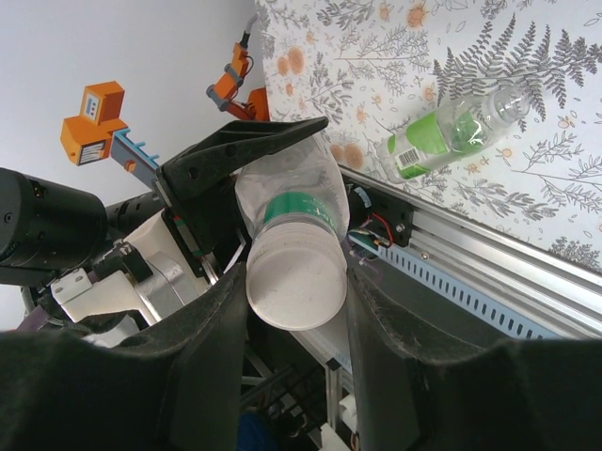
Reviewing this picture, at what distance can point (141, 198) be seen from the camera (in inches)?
10.55

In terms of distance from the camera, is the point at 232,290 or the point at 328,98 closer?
the point at 232,290

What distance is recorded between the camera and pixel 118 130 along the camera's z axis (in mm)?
623

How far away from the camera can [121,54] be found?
58.4 centimetres

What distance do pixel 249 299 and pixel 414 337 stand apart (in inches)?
2.43

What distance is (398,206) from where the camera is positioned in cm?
51.4

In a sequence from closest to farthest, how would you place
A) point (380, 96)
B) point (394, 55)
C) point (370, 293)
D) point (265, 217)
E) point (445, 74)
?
point (370, 293)
point (265, 217)
point (445, 74)
point (394, 55)
point (380, 96)

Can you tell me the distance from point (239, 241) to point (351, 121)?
13.05 inches

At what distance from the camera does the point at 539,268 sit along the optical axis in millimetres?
388

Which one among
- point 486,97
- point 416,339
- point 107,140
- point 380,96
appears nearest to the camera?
point 416,339

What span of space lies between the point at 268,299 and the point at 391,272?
0.48 m

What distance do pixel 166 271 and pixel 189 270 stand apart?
5.6 cm

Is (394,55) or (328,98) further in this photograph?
(328,98)

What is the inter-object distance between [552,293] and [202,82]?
63.3 centimetres

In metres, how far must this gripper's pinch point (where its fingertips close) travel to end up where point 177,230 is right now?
0.11

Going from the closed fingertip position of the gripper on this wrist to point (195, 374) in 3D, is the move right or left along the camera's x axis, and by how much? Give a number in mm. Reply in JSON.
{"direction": "left", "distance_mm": 16}

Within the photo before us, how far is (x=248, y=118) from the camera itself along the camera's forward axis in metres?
0.77

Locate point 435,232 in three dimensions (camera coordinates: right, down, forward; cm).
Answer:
(17.4, 1.1, 48.7)

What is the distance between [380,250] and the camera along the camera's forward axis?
0.59m

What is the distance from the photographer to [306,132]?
9.89 inches

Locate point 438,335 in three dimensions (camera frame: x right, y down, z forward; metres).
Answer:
(0.028, 0.023, 0.077)

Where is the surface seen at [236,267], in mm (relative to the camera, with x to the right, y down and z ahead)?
(-25, 16, 138)

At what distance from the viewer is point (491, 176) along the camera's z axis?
1.285 ft

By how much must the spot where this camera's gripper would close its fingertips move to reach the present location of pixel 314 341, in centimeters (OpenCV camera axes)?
(3.2, 28.7, 81.1)

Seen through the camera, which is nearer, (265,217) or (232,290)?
(232,290)

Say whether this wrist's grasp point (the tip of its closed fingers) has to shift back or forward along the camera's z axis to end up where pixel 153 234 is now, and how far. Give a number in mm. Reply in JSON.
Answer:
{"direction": "forward", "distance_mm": 64}

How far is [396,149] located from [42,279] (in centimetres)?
34.4
